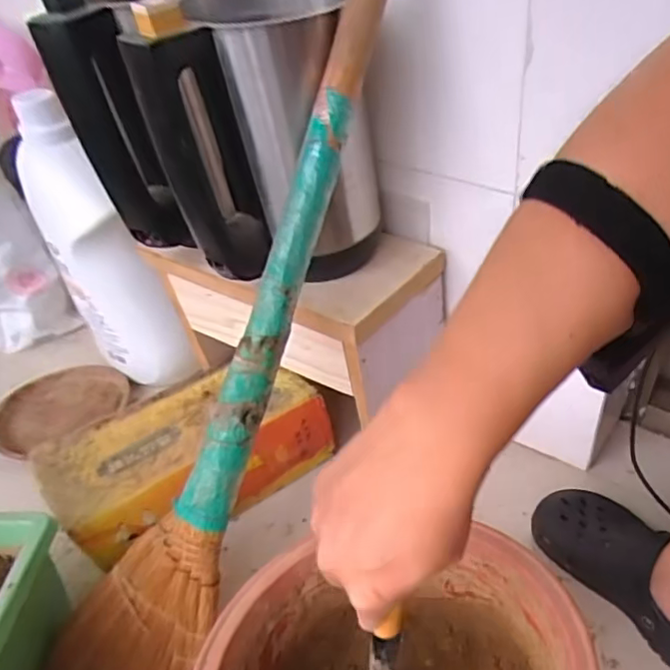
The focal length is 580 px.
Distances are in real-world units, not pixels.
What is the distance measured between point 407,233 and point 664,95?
0.433 metres

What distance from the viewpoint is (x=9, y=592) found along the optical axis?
0.513 meters

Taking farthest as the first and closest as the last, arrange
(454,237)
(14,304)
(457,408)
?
(14,304), (454,237), (457,408)

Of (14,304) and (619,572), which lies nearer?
(619,572)

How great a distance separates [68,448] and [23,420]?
0.777 feet

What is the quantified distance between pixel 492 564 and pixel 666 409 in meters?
0.407

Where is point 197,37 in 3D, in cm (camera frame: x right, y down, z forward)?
(-8.9, -20.2, 50.9)

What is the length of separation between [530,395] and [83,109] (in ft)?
1.570

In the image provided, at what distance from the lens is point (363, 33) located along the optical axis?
50.1cm

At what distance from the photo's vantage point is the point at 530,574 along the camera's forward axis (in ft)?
1.298

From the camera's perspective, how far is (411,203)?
66.6 cm

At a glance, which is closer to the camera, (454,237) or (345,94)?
(345,94)

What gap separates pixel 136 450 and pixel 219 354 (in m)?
0.161

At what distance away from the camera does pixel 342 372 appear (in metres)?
0.633

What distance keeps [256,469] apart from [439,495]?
0.476m

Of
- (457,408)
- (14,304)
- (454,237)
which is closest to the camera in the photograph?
(457,408)

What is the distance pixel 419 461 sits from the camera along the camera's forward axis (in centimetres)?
26.4

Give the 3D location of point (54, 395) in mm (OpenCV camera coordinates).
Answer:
(-396, 106, 953)

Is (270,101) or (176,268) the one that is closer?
(270,101)

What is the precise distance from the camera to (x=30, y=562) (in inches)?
21.35

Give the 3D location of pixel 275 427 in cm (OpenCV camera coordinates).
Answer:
(-6.5, 11.5, 70.1)

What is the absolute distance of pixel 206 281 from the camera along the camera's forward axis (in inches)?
27.44

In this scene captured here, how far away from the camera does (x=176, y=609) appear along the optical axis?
0.539 meters
